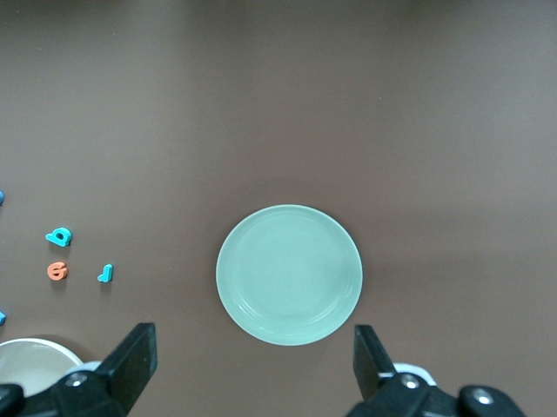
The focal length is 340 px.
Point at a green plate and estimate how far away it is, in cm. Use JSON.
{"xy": [289, 264], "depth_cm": 47.6}
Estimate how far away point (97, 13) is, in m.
0.46
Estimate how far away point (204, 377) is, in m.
0.51
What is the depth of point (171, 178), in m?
0.48
